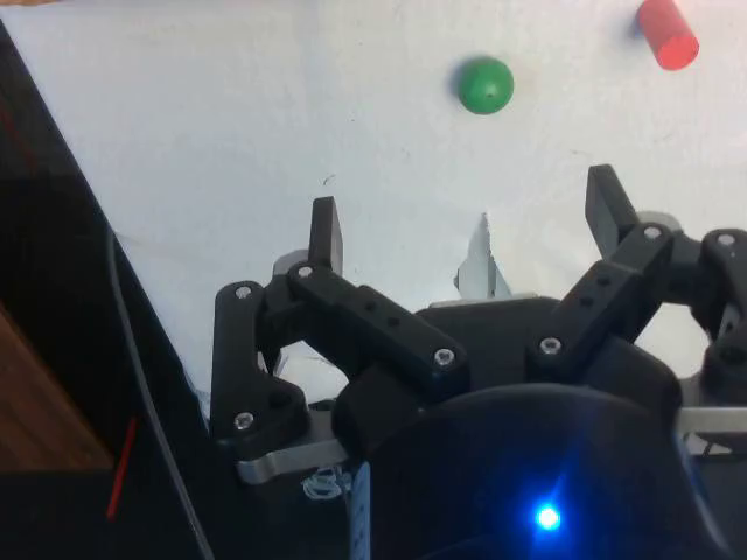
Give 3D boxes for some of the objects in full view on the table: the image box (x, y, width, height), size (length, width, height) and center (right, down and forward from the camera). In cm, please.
- green ball: [459, 56, 55, 58], [4.0, 3.4, 3.9], [8.7, -15.9, 56.6] cm

